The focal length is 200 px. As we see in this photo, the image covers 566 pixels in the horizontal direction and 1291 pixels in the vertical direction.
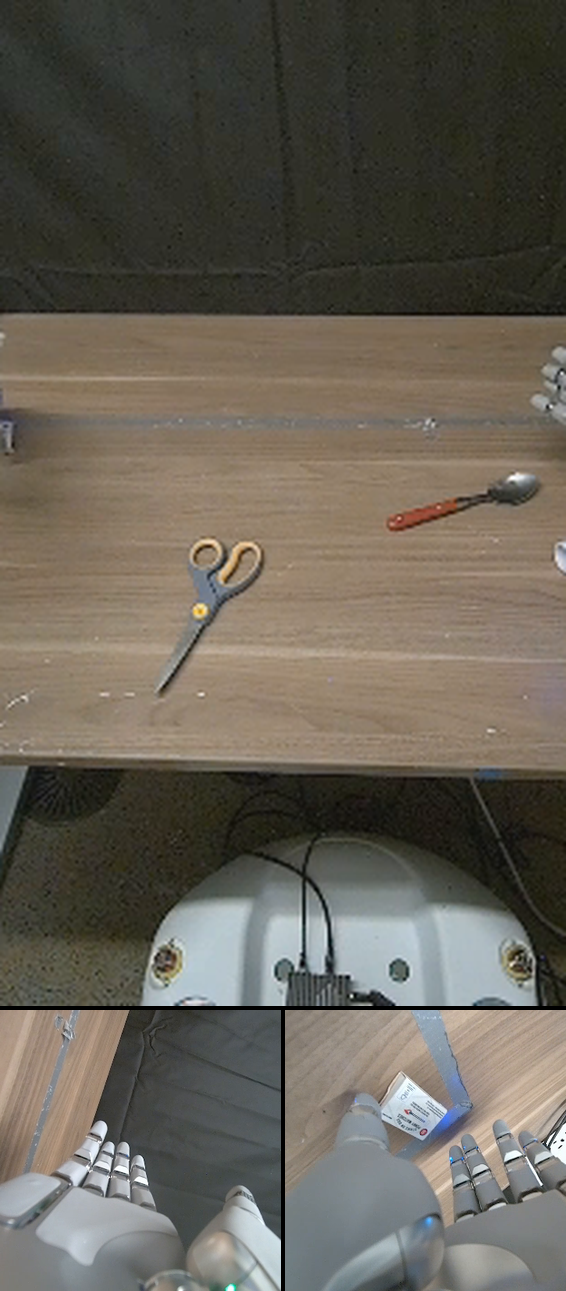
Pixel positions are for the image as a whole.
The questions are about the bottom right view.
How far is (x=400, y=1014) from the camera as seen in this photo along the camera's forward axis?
5.53 inches

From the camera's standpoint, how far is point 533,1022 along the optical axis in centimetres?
18.3

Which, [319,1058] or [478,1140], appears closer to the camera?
[319,1058]

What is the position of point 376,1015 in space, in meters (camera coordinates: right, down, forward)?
(-0.028, -0.077, 0.136)

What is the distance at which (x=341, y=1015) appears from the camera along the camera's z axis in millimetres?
131

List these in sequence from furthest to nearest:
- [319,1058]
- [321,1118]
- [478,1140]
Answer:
[478,1140] > [321,1118] > [319,1058]

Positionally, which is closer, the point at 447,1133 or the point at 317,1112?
the point at 317,1112

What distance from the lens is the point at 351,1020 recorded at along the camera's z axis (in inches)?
5.26

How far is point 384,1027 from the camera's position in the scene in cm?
14.2

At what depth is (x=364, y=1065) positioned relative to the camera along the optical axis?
152mm

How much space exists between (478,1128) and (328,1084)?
0.160 m

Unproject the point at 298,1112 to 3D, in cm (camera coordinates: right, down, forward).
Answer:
(-8.0, -2.2, 15.5)

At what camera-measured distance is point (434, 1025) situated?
0.498 feet

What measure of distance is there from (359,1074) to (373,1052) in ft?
0.055

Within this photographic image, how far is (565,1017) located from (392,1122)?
21.2cm

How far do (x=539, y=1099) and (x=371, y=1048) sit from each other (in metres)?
0.232

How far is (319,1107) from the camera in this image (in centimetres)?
15.9
